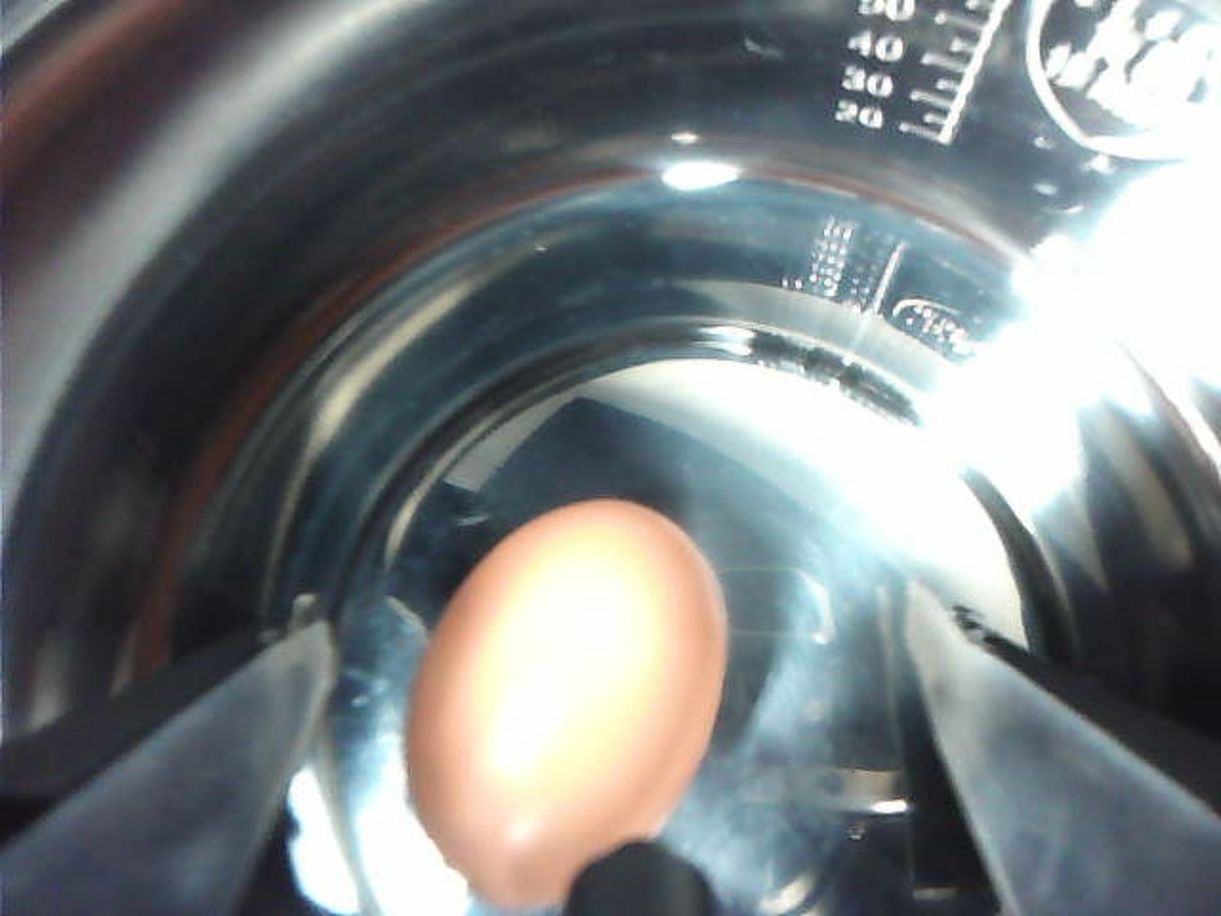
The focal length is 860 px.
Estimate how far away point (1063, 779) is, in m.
0.078
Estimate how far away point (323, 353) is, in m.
0.139
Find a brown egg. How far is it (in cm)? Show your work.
Position in the image: (567, 697)
Edges: (458, 873), (673, 524)
Apparent span = √((673 - 458)² + (873 - 524)²) = 410 px
Actual span ≈ 5.3 cm
Distance from the camera = focal length · actual span / apparent span = 860 · 5.3 / 410 = 11.1 cm
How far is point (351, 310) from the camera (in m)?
0.137
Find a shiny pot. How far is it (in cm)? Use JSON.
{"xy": [573, 249], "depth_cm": 14.2}
